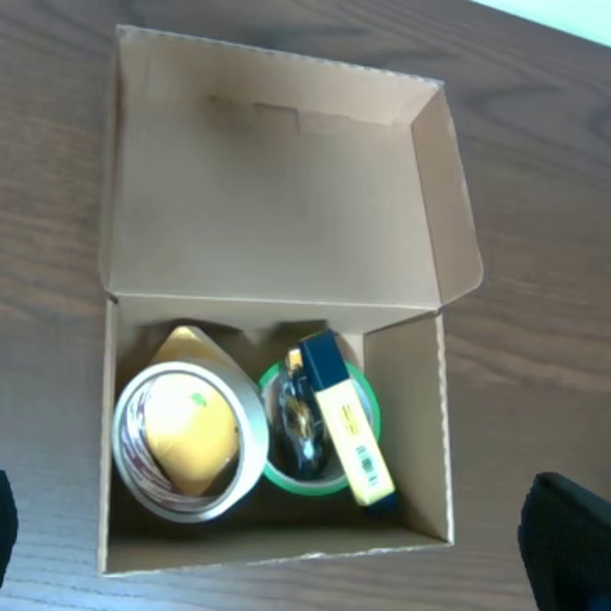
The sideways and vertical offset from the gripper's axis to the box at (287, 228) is 14 mm to the right and 26 mm down.
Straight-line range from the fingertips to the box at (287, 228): 232 mm.
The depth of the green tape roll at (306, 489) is 338 mm.
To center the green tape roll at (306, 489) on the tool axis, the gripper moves 27 mm to the right and 177 mm down.
